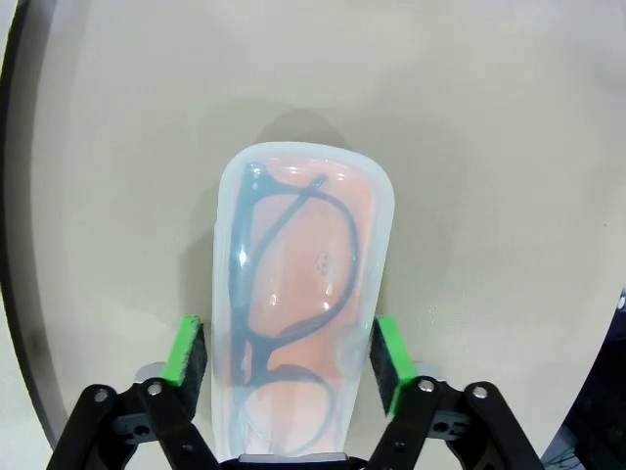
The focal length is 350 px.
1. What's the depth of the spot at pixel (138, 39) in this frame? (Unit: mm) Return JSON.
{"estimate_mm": 122}
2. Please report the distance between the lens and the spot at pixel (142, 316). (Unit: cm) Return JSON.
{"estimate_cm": 15.2}
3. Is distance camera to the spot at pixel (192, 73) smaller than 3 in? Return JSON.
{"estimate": false}
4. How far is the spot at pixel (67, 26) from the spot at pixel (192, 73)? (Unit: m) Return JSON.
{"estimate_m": 0.077}
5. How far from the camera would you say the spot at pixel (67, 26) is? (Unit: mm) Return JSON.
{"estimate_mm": 116}
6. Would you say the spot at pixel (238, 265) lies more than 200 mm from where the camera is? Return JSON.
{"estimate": false}
